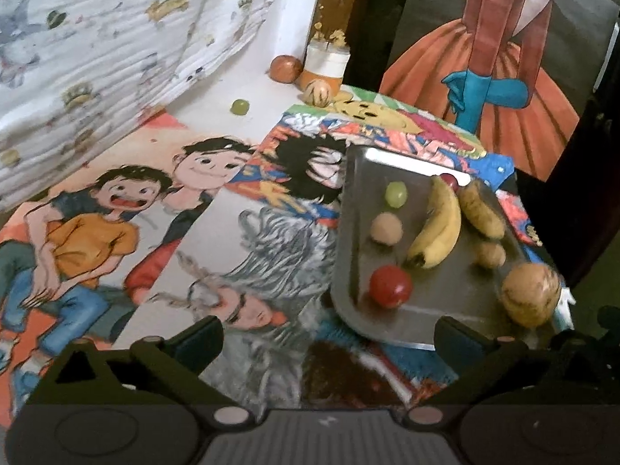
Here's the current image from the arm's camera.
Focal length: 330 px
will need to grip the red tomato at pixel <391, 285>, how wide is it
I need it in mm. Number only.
30
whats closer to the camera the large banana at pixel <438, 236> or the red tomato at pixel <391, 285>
red tomato
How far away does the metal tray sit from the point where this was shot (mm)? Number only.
262
